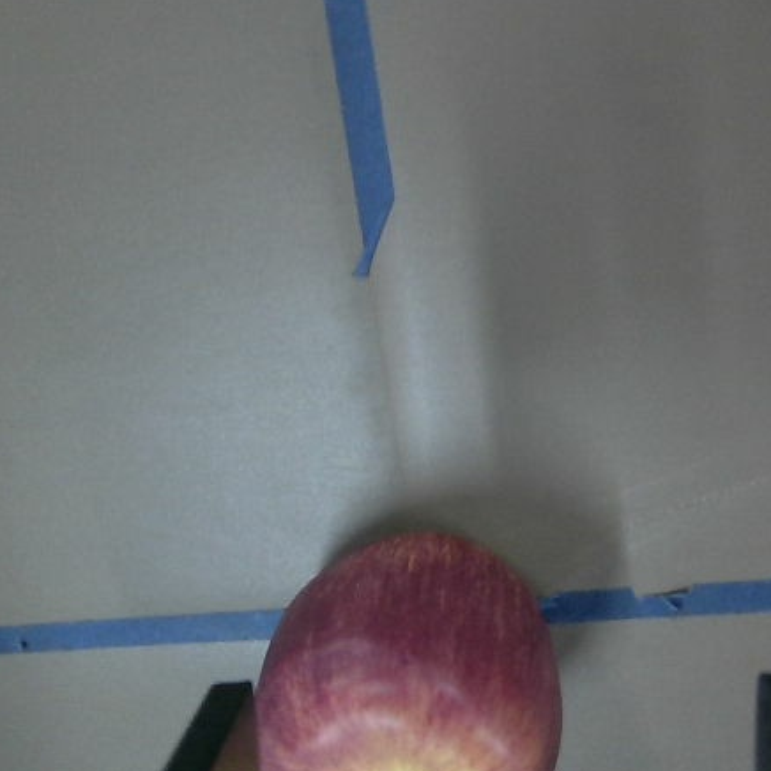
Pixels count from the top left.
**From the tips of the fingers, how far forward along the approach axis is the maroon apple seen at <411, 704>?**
1.4 cm

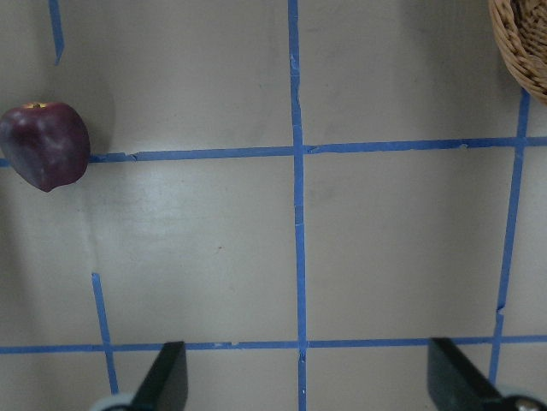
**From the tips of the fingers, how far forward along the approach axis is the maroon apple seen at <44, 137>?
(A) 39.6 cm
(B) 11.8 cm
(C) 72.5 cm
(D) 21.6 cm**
(D)

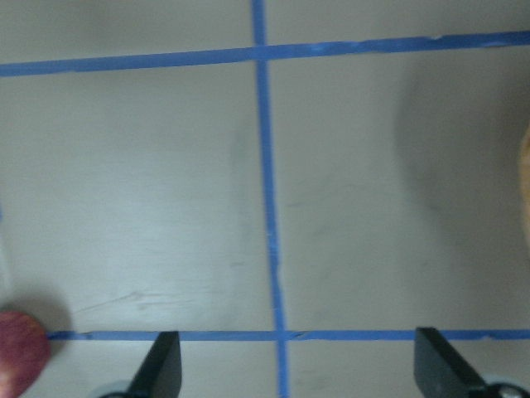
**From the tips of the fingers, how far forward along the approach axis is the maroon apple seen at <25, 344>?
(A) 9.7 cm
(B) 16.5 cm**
(B)

